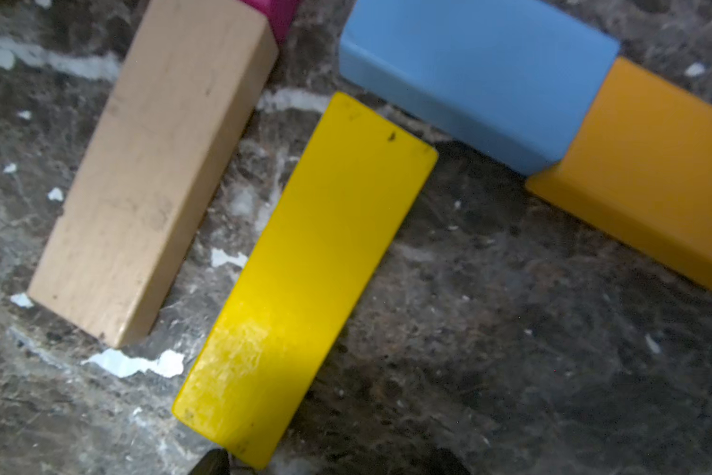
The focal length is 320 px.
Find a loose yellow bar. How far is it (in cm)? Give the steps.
Pixel: (308, 279)
Opposite edges: (211, 440), (389, 121)
Span in the image = √((389 - 211)² + (440 - 121)²) = 365 px
Real span ≈ 8.9 cm
Depth = focal length × real span / span in the image = 320 × 8.9 / 365 = 7.8 cm
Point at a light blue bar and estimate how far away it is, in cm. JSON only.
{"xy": [480, 72], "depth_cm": 7.6}
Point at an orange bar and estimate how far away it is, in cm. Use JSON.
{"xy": [672, 185], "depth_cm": 7.5}
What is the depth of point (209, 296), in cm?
9.8
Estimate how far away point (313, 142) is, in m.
0.08
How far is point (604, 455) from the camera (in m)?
0.10
